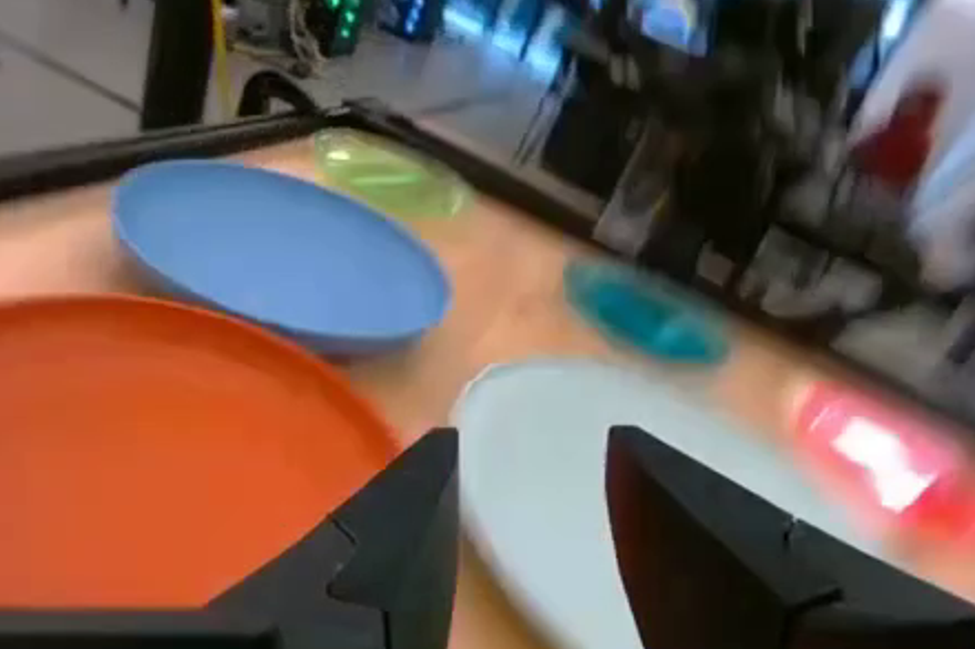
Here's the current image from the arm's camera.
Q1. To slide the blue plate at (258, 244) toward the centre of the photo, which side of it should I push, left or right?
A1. left

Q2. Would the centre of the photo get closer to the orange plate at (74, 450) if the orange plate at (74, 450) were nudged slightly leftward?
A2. no

